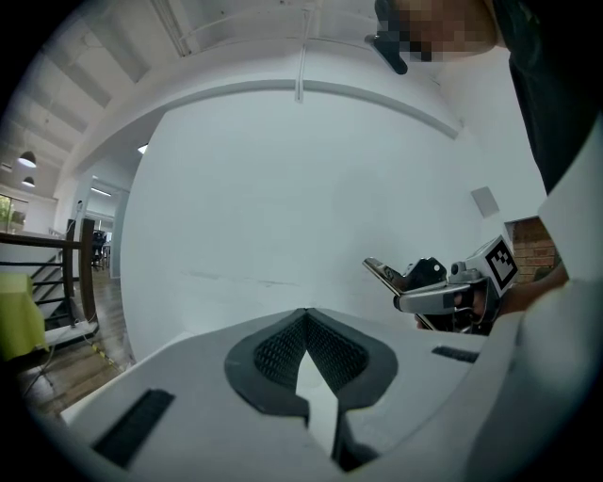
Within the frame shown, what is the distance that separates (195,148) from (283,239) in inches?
27.24

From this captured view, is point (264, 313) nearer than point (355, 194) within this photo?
Yes

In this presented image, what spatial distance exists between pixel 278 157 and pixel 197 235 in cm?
49.2

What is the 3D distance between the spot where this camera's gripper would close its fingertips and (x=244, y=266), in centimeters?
48.1

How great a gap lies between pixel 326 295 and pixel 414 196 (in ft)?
2.099

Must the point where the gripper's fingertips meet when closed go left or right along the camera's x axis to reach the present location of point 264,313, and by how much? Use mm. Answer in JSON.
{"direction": "left", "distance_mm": 157}

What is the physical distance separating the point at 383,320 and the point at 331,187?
62.5 cm

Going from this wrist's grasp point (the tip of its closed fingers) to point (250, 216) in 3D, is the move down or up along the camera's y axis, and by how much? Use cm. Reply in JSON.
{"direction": "up", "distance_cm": 15.0}

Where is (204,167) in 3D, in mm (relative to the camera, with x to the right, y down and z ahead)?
(-468, -352, 561)

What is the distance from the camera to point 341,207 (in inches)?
22.23

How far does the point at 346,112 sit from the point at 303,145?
1.217 feet

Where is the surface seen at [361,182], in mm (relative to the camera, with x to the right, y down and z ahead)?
(262, -259, 581)

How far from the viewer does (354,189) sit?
576 millimetres

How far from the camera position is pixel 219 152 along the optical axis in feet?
1.870

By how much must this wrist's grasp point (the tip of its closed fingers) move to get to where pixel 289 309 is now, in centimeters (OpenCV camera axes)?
(-5.7, 21.5, 40.8)

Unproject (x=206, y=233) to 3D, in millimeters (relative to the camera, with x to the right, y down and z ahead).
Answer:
(-401, -26, 533)

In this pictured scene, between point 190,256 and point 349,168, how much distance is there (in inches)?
31.39

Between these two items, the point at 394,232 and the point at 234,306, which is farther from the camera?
the point at 394,232

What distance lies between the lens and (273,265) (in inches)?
20.93

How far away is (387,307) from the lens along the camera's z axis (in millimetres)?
534

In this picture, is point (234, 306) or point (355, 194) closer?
point (234, 306)

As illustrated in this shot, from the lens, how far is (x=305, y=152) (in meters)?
0.583

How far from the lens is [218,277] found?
0.519 m

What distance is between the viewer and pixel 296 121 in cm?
60.0

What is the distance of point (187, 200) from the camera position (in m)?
0.543
